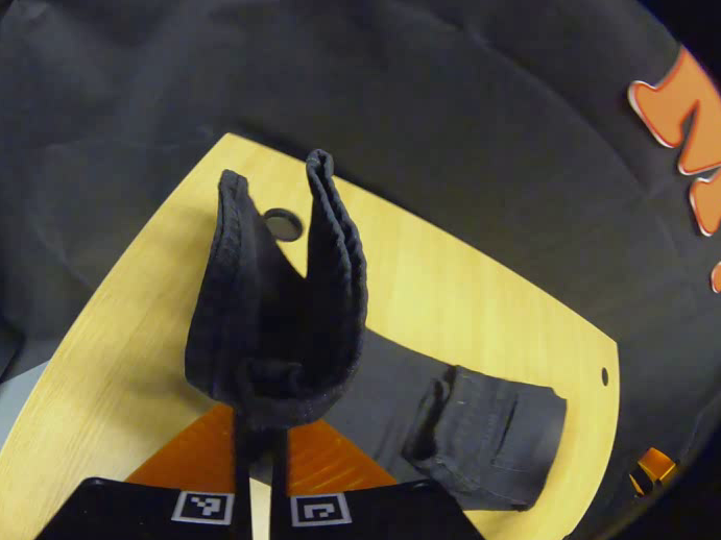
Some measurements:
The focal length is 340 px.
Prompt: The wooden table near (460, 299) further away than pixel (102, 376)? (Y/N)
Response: Y.

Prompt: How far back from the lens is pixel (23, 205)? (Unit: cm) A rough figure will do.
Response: 32

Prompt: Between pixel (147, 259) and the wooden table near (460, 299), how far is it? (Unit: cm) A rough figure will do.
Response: 37

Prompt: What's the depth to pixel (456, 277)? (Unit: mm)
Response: 454

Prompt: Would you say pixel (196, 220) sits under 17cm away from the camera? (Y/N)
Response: N.

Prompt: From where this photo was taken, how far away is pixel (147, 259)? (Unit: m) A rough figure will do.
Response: 0.25

